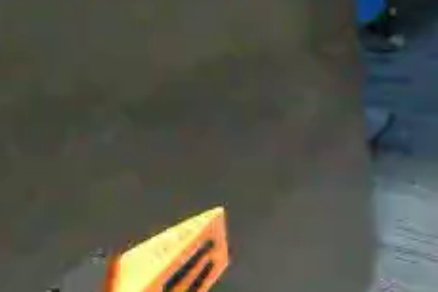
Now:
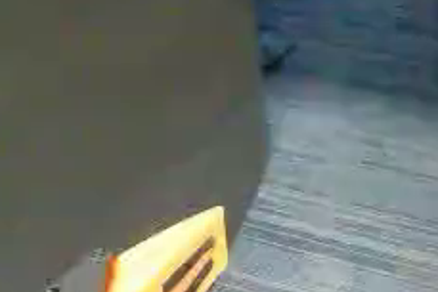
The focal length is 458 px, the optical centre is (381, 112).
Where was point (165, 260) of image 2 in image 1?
on the gripper
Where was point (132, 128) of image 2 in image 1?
out of view
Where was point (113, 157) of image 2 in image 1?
out of view
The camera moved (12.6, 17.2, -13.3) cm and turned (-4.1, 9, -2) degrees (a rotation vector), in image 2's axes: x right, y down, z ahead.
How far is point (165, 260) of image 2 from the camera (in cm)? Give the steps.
Same point in image 1: it moves with the camera, so can't triangulate
Depth by eye ≈ 14.8 cm
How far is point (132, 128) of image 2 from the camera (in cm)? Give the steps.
Same point in image 1: out of view, so can't triangulate
Depth by eye ≈ 70.6 cm
